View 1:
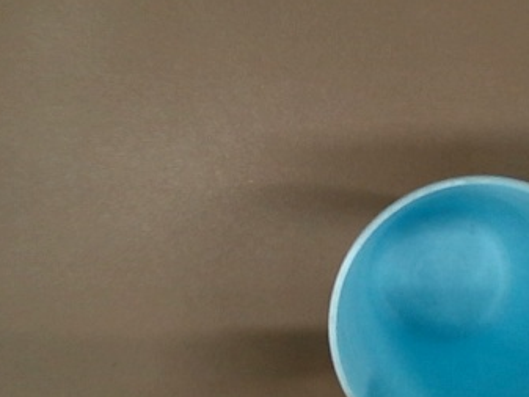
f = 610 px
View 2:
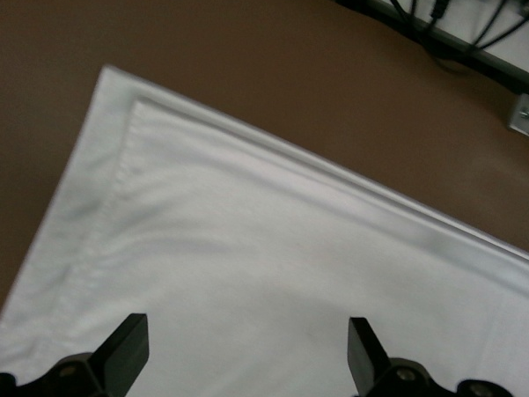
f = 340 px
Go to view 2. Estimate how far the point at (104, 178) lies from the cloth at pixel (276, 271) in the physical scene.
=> Approximately 0.192 m
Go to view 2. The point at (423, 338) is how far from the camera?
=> Approximately 0.364 m
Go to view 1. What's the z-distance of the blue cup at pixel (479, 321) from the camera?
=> Approximately 0.223 m
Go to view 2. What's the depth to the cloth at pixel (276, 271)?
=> Approximately 0.348 m
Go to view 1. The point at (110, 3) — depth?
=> Approximately 0.247 m
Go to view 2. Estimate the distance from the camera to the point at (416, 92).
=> Approximately 0.359 m
